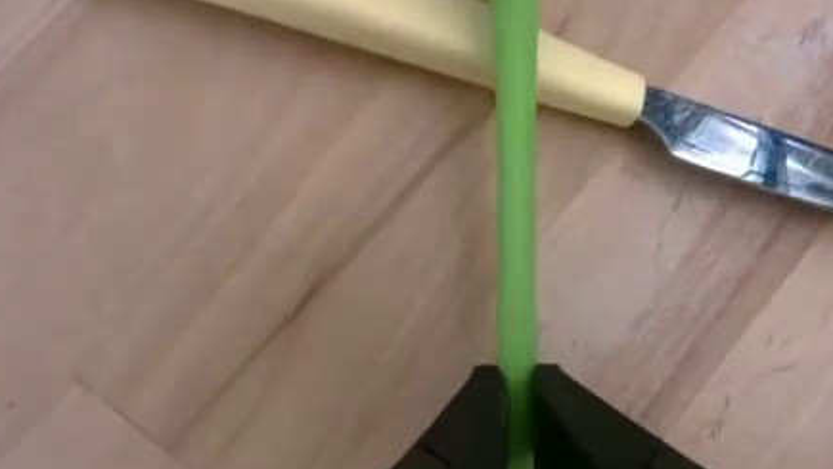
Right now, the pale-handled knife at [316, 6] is 7.0 centimeters from the gripper tips.
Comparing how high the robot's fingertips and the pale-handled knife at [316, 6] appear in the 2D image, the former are lower.
